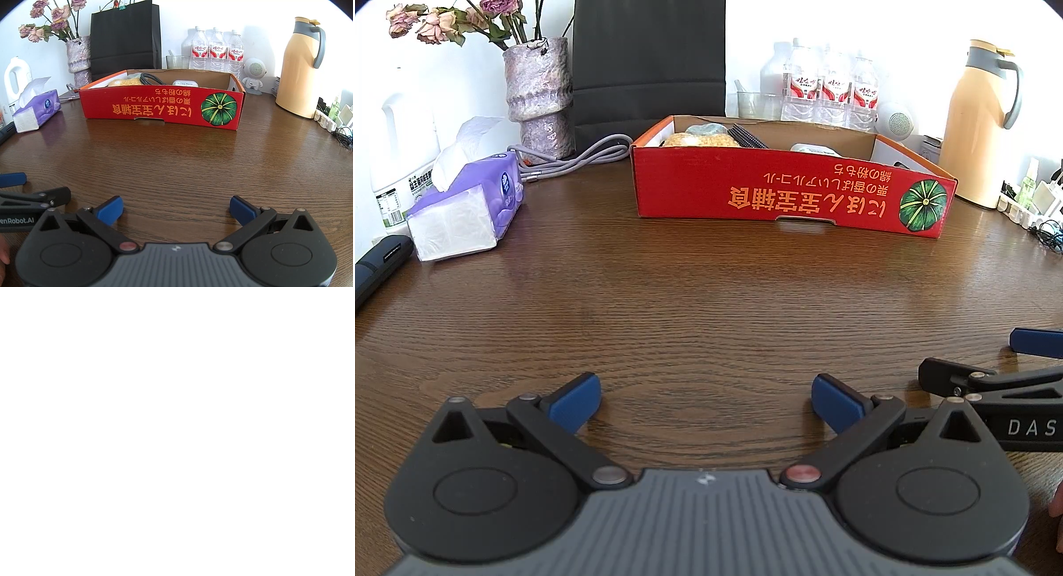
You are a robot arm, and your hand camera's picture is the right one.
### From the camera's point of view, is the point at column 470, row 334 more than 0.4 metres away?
No.

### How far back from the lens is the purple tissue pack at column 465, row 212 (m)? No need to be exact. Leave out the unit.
0.23

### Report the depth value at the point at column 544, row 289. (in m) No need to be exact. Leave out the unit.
0.22

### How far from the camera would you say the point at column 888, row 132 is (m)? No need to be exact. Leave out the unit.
0.51

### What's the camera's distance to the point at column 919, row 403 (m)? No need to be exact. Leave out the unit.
0.14

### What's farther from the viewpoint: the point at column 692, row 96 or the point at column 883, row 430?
point at column 692, row 96

